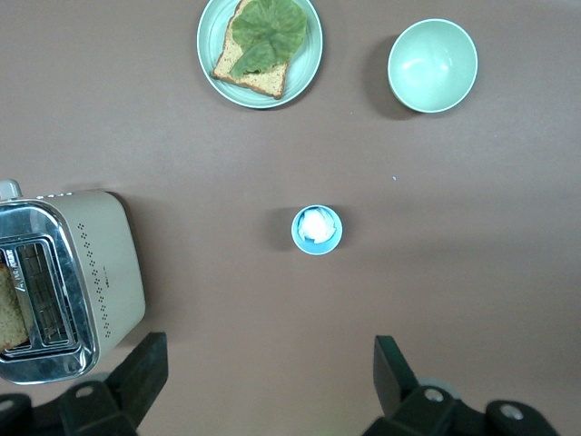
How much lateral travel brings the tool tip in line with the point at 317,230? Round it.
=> right by 5 cm
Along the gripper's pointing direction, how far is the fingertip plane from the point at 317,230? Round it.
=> 44 cm
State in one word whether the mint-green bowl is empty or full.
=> Empty
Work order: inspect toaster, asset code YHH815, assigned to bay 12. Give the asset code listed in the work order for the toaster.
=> Asset code YHH815
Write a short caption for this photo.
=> A robot's grippers hover near a toaster, a plate of bread topped with a green leaf, and two small dishes on a plain tabletop.
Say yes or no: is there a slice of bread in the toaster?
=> Yes, a slice of bread is in one of the toaster's slots.
